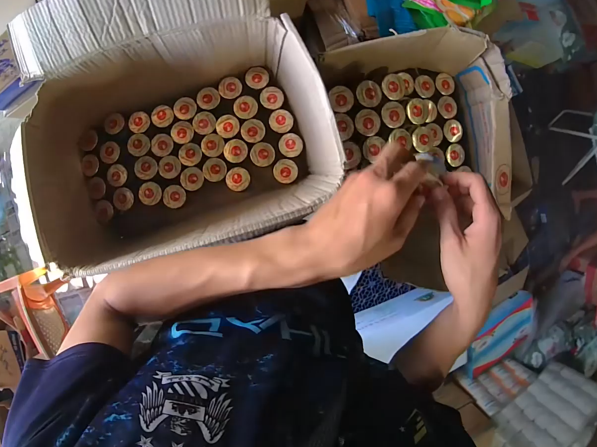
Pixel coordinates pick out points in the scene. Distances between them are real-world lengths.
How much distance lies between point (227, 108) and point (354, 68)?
0.871ft

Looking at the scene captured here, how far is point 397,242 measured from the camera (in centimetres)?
26.4

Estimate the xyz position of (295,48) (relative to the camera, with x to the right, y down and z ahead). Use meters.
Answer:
(0.004, -0.247, 0.384)

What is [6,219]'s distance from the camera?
132.6 cm

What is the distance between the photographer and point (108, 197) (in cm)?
54.0

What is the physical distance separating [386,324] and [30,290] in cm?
164.1

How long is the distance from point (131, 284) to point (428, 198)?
30.5cm

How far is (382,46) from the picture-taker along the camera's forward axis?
0.404 meters

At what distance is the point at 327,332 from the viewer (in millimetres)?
301

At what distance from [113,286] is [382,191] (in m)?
0.269

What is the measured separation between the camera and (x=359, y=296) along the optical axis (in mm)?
1525

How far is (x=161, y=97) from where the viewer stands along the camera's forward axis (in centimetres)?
53.6

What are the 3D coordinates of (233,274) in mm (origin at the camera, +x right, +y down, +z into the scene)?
(-55, 45, 257)

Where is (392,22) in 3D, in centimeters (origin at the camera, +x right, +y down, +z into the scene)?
(19.9, -37.7, 47.7)

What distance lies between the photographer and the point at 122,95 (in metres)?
0.491

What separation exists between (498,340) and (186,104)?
1.852 m

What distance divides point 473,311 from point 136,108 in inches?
25.60

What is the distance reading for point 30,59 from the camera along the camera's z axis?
290 millimetres
